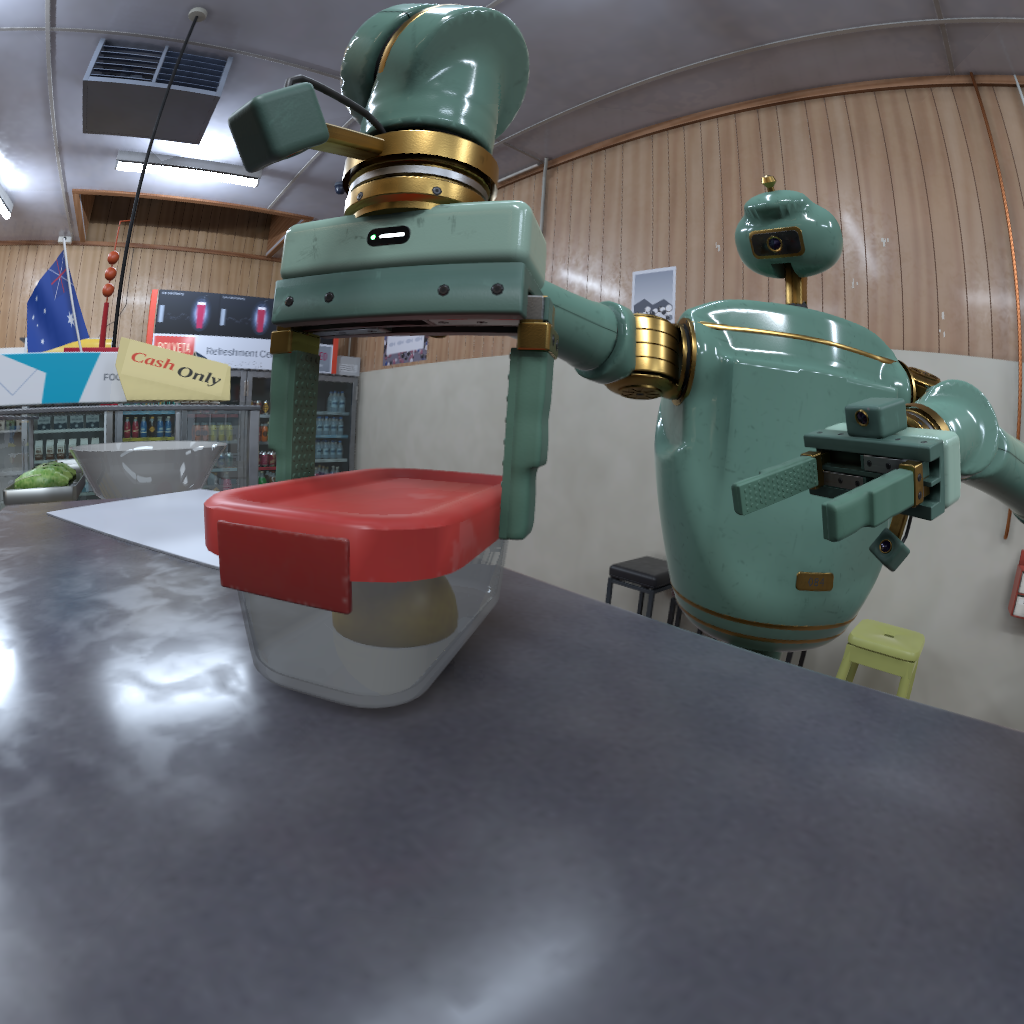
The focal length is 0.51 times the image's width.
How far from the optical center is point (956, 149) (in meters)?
1.150

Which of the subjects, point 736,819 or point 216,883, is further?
point 736,819

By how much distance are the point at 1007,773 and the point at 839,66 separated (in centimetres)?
260.9

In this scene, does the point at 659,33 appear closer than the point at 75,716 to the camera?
No

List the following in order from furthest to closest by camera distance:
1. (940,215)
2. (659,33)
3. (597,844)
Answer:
(659,33) > (940,215) > (597,844)

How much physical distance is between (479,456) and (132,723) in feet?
10.884

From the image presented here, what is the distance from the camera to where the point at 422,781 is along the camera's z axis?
13.5 centimetres

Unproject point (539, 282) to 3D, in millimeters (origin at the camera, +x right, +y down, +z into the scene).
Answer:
(12, -97, 205)

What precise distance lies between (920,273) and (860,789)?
86.47 inches

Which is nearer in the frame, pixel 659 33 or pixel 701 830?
pixel 701 830

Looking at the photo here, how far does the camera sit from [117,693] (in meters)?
0.147

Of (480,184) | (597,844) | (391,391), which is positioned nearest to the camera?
(597,844)

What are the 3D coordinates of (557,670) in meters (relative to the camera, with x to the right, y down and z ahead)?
(0.020, 0.068, 0.215)

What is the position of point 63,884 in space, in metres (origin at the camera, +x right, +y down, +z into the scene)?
(-0.102, 0.085, 0.064)

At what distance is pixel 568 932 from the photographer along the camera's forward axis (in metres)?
0.084

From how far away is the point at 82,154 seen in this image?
190.0 cm

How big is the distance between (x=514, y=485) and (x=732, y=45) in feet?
8.014

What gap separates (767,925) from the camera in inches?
3.16

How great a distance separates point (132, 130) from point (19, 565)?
280.4 centimetres

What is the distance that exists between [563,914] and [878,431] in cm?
31.8

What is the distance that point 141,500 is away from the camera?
511 mm

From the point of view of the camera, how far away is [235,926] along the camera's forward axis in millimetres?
73

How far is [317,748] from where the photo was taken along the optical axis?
0.144 meters
